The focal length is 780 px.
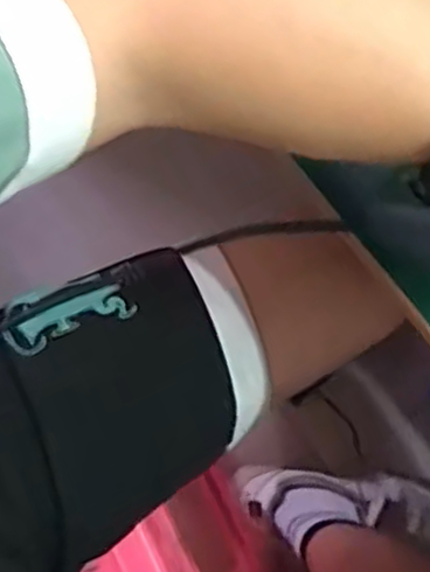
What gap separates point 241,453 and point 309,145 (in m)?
0.83

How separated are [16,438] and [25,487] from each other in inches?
1.18

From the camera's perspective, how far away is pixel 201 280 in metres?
0.48

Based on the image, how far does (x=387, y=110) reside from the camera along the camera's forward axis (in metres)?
0.27

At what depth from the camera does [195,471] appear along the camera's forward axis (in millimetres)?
570

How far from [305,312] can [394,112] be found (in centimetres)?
23.1

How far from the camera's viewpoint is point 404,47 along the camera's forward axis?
26.1cm

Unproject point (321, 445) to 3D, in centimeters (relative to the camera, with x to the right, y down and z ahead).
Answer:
(14.2, 20.8, 105.5)

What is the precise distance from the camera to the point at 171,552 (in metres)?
0.63

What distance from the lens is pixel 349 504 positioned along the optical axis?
0.92 metres

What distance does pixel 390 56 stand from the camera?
0.26 metres

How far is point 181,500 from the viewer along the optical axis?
952 millimetres

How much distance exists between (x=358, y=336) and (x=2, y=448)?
22.7cm

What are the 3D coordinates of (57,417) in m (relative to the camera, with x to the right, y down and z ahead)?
(-0.095, 0.079, 0.491)

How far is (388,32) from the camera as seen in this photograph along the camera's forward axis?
0.26m

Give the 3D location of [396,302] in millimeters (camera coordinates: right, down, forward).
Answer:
(111, 10, 478)
